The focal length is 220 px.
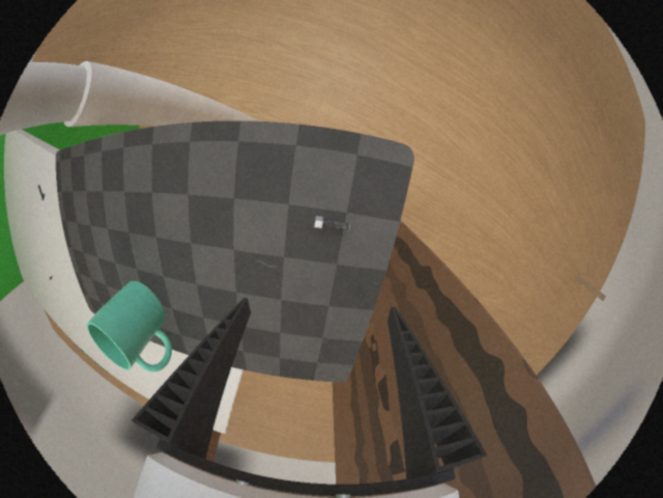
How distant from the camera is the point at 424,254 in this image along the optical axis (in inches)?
23.47

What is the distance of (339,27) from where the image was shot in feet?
2.15

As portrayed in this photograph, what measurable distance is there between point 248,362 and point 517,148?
1543 mm

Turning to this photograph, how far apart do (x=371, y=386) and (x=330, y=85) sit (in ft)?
3.77

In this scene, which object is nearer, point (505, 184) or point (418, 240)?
point (418, 240)

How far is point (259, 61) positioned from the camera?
719mm

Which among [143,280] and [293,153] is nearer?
[293,153]

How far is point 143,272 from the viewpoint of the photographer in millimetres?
206

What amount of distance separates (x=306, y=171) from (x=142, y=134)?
7.10 inches

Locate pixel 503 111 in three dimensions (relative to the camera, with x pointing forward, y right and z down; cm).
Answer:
(79.3, 96.0, -76.4)

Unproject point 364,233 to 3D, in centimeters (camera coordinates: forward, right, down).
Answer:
(19.4, 2.9, -1.3)

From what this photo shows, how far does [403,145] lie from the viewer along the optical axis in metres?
0.16

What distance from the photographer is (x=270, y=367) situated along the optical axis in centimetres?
27.0

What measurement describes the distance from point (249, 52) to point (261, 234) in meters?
1.08

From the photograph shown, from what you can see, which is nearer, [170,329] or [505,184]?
[170,329]

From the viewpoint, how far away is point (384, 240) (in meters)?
0.20

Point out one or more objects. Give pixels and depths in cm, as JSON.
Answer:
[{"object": "mug", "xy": [130, 327], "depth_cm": 16.4}, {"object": "bolt", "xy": [329, 224], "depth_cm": 18.3}]

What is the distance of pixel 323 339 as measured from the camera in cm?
24.6
